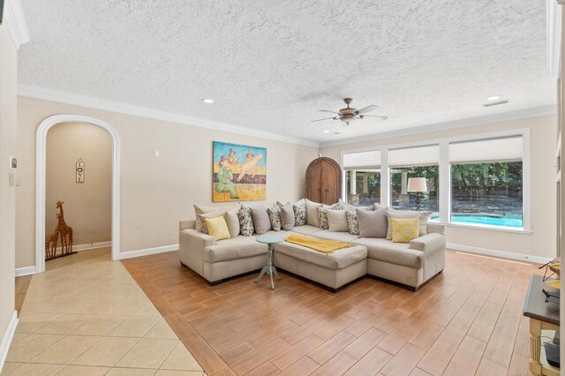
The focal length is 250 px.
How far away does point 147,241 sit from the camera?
448 centimetres

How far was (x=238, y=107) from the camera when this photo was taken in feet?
14.1

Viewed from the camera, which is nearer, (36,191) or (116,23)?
(116,23)

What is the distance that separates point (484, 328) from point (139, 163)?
5.11 meters

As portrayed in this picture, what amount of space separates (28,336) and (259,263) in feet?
7.72

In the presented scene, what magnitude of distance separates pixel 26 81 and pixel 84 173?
2.09 meters

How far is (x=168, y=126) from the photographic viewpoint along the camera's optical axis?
186 inches

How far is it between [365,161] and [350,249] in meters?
3.96

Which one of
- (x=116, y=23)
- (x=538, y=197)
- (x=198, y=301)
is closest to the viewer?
(x=116, y=23)

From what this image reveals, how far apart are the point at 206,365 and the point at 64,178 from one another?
16.2ft

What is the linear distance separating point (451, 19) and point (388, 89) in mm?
1454

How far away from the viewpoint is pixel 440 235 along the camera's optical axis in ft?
11.8

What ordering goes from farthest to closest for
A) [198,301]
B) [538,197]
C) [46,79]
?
[538,197], [46,79], [198,301]

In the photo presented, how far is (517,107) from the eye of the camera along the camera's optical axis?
13.5 ft

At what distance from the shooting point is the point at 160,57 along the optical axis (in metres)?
2.68

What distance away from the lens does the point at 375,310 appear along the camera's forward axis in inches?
101

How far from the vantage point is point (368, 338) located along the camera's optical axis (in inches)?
82.0

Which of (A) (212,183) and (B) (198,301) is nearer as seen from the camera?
(B) (198,301)

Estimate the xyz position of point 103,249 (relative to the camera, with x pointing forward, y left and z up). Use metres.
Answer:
(4.91, 3.51, -1.20)

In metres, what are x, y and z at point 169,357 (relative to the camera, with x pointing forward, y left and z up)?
(1.84, 0.84, -1.24)

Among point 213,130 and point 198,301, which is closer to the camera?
point 198,301

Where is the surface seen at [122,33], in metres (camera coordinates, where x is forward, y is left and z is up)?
(2.26, 1.45, 1.40)

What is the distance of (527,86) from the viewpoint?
331 centimetres
